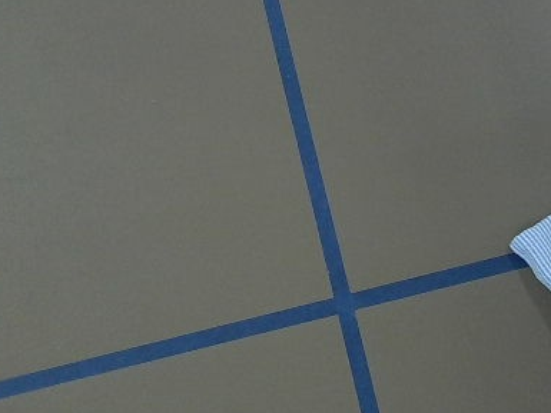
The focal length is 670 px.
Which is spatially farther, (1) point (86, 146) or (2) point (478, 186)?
(1) point (86, 146)

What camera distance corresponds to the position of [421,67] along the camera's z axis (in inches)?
16.10

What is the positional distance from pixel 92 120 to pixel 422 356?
24.9 cm

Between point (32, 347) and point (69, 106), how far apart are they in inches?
5.89

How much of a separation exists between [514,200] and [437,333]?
0.301 feet

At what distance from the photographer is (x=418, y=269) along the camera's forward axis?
15.13 inches

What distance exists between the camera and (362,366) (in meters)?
0.378

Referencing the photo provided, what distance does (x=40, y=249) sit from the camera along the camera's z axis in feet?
1.375

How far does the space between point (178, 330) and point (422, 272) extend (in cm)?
14.7

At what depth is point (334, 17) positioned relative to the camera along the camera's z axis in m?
0.424

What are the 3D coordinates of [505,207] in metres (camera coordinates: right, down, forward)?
(0.137, 0.001, 0.385)

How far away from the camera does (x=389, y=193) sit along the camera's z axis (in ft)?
1.299

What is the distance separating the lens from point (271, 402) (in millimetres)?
381

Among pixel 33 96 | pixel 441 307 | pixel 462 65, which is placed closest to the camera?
pixel 441 307

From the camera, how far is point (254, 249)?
15.78 inches

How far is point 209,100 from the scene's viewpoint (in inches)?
16.68

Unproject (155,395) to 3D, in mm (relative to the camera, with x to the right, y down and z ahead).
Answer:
(-68, 108, 392)

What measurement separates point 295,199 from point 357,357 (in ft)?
0.330

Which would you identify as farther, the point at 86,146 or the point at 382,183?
the point at 86,146

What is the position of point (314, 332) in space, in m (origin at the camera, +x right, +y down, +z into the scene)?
(0.022, 0.073, 0.386)

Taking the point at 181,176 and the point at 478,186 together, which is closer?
the point at 478,186

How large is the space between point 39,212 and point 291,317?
6.61 inches

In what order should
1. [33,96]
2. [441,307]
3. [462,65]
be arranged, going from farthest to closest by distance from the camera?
[33,96] > [462,65] > [441,307]
